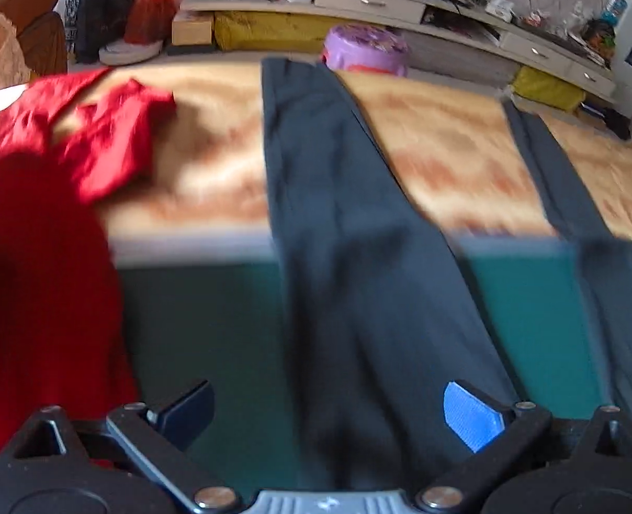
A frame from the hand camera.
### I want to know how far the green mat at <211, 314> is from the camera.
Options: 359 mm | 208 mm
208 mm

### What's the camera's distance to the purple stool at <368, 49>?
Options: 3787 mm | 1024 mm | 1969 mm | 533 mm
1024 mm

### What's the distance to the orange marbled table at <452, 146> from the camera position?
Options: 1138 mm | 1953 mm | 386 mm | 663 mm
386 mm

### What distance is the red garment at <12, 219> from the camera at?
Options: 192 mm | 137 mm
137 mm

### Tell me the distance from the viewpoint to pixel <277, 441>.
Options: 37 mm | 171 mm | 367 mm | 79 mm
171 mm

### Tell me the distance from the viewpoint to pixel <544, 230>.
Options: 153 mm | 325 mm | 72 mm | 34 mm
325 mm

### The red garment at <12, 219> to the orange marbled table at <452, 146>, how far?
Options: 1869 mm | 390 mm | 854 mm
390 mm

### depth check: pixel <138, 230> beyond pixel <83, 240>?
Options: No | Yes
Yes

